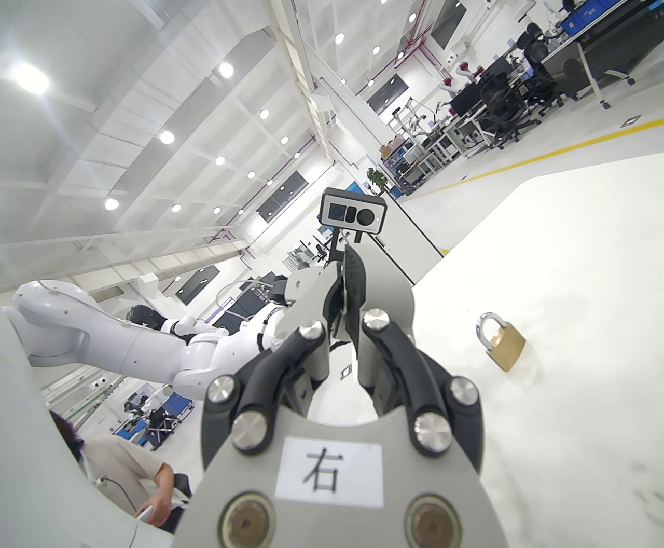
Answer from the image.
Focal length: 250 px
The white table located at [581, 249] sits 298 mm from the camera.
Checking the spot at [317, 319] against the brass padlock located at [503, 342], the one with less depth is the spot at [317, 319].
The range from the camera to the spot at [581, 115] is 2417 mm.
In this image, the depth of the spot at [485, 81] is roughly 3704 mm.
The spot at [483, 125] sits 4057 mm from the camera.
